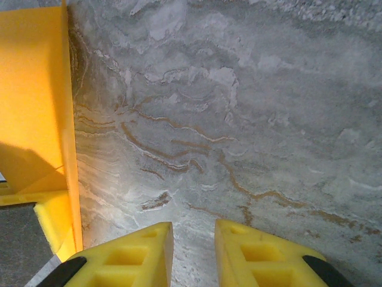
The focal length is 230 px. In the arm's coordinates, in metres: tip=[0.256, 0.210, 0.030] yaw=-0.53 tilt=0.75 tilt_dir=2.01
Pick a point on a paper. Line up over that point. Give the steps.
Paper: pixel (36, 90)
Going straight down, the gripper lands at: (214, 220)
Gap right in the image ≈ -0.137 m
Gap up in the image ≈ 0.073 m
Image right, in the arm's axes = (cos(yaw), sin(yaw)) = (cos(-0.53), sin(-0.53)) = (0.863, -0.506)
Image up, in the arm's axes = (-sin(yaw), cos(yaw)) = (0.506, 0.863)
Move = gap right * image right + gap up * image up = -0.137 * (0.863, -0.506) + 0.073 * (0.506, 0.863) = (-0.081, 0.132) m
Target = tip + move = (0.256, 0.210) + (-0.081, 0.132) = (0.175, 0.342) m
Distance to move = sqrt((-0.081)^2 + 0.132^2) = 0.155 m
Lined up before the move (within 0.02 m)? 0.155 >= 0.02, so no
